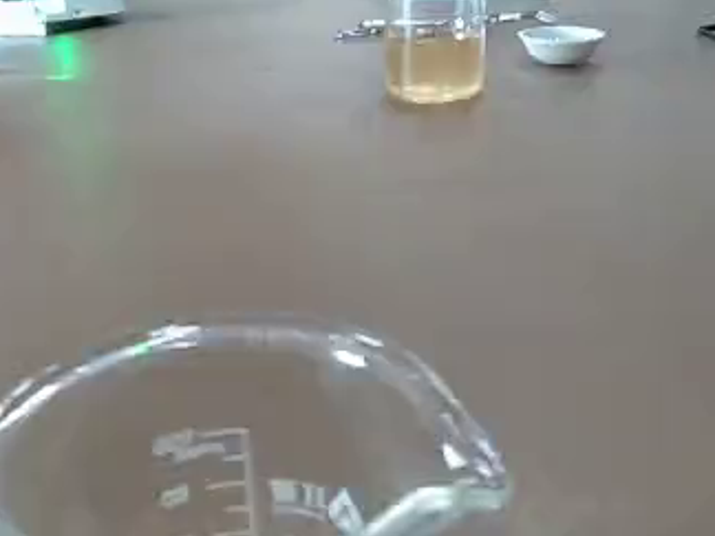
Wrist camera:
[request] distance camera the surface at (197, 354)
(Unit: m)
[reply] around 0.186 m
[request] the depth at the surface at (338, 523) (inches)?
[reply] around 7.0 in
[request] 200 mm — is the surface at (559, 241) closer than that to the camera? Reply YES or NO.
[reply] NO
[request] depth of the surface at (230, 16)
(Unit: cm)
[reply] around 113.6 cm
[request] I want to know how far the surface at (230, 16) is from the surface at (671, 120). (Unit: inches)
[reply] around 29.4 in
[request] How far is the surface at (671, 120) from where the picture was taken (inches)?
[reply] around 20.9 in
